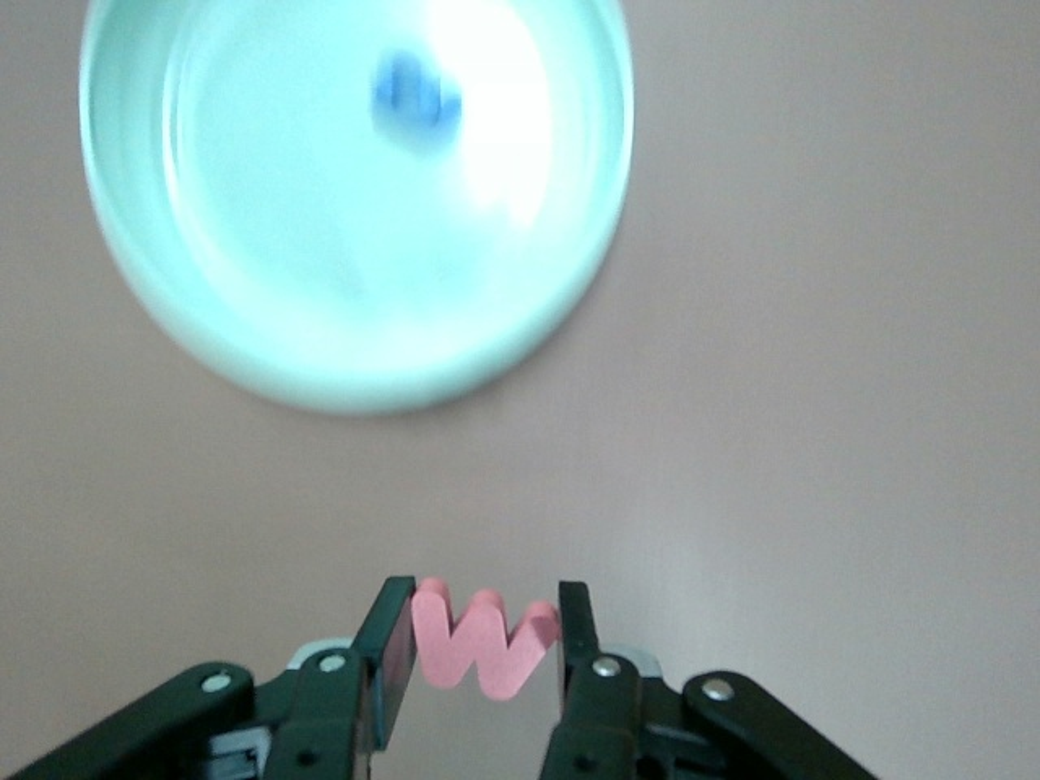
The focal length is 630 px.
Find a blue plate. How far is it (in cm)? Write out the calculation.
Pixel: (359, 199)
Endpoints: (95, 206), (621, 206)
Span in the image = 621 − 95 = 526 px
Physical span ≈ 19.1 cm
Distance = focal length × physical span ÷ span in the image = 630 × 19.1 ÷ 526 = 22.9 cm
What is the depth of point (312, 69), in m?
0.244
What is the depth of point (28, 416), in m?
0.263
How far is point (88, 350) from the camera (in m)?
0.260
